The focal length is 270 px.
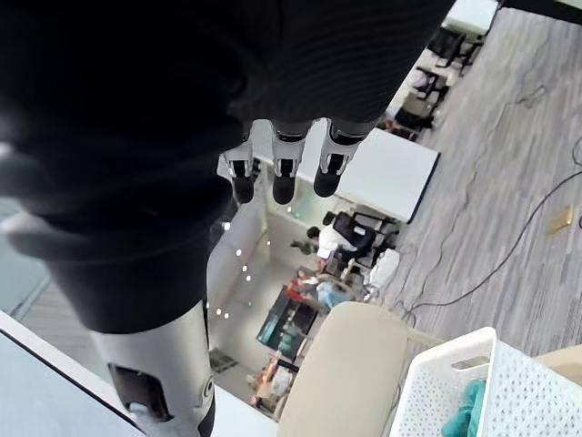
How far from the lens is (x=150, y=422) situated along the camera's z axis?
0.237 feet

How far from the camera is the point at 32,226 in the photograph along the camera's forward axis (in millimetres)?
46

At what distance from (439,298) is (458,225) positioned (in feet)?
1.940

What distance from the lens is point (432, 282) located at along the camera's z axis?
6.363ft

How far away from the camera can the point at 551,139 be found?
130.7 cm

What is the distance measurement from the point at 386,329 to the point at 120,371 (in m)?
0.560

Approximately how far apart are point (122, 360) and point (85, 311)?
0.62 inches

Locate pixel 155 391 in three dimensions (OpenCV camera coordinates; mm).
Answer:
(-32, 40, 68)

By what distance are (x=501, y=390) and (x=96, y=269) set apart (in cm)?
40.2

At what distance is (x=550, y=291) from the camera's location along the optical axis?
3.039 ft

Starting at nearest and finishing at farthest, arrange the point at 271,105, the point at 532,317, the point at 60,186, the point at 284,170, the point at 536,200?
the point at 60,186
the point at 271,105
the point at 284,170
the point at 532,317
the point at 536,200

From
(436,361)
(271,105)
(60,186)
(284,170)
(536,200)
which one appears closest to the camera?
(60,186)

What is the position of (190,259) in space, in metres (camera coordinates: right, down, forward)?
(-0.021, 0.006, 0.061)

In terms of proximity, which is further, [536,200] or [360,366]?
[536,200]

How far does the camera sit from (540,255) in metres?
1.060

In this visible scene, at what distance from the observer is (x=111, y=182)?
0.147 feet

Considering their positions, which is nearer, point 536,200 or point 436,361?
point 436,361

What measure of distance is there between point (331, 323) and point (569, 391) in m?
0.362

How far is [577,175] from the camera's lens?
1.039 metres

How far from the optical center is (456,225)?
2005mm

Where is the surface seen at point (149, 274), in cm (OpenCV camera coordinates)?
(-2.7, 0.9, 5.6)

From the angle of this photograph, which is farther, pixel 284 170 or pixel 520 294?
pixel 520 294

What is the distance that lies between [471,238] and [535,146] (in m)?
0.588
